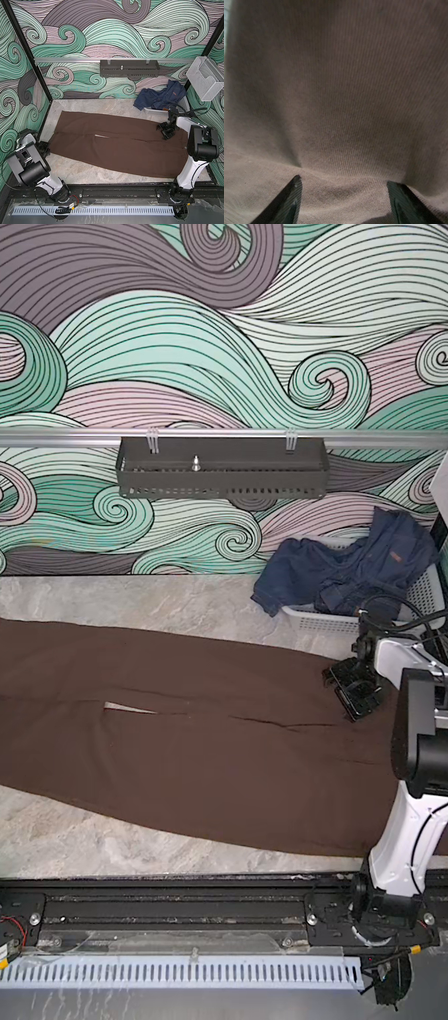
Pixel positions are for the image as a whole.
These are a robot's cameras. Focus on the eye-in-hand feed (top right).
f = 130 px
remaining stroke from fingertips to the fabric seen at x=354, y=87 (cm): 1.0
